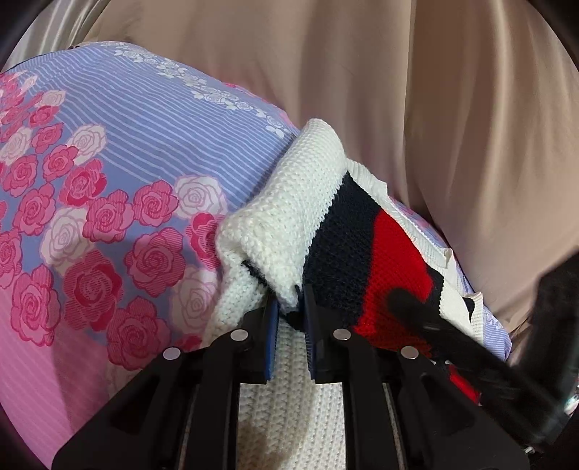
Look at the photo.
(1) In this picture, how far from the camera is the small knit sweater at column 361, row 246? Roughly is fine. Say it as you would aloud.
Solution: One hundred forty-six millimetres.
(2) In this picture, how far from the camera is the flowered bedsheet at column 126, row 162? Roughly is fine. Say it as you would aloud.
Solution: One hundred three millimetres.
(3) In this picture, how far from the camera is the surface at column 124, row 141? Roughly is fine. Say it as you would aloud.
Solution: One hundred seven millimetres.
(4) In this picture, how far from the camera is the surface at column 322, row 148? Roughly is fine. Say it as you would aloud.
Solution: One hundred sixty-four millimetres.
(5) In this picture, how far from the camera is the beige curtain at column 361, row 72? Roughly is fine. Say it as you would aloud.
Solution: Two hundred thirty-six millimetres.
